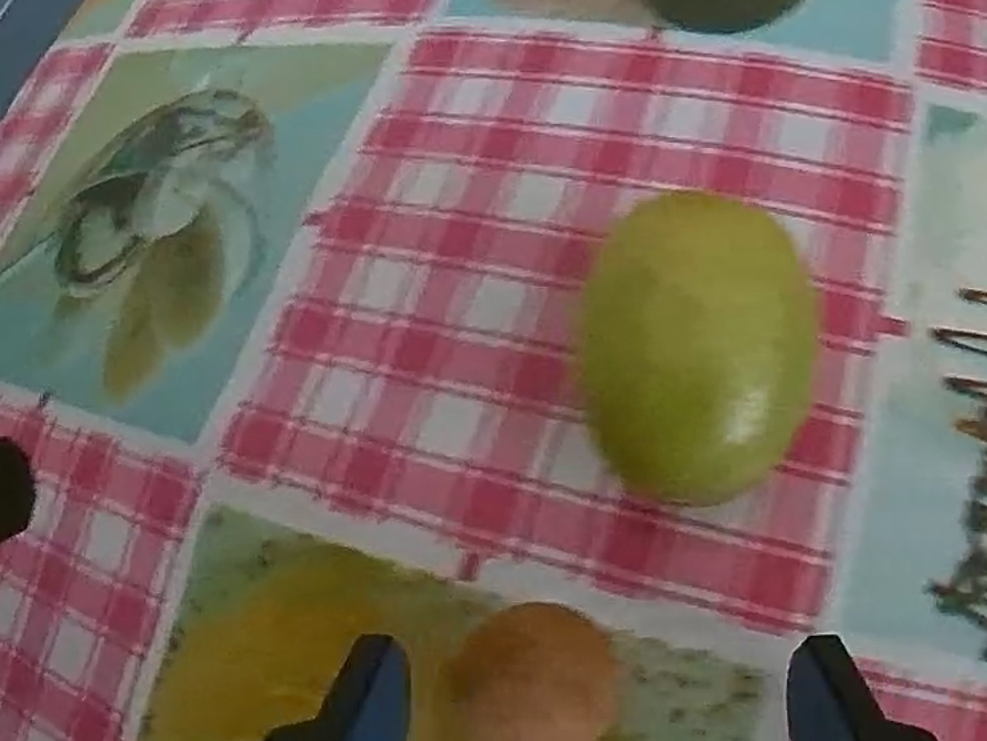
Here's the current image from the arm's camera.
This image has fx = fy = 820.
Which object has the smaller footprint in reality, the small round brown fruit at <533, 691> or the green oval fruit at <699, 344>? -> small round brown fruit
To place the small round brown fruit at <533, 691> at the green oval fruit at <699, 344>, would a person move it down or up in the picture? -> up
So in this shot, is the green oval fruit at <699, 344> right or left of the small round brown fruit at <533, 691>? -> right
